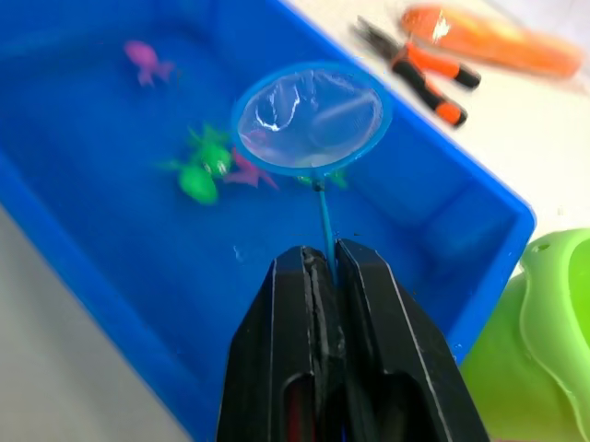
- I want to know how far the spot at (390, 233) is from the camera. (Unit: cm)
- 24.3 cm
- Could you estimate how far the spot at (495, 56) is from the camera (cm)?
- 47.6 cm
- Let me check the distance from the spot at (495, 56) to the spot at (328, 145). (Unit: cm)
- 43.7 cm
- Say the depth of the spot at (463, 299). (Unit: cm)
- 16.6 cm
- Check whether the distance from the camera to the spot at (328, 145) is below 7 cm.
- no
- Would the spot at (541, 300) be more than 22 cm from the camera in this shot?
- no
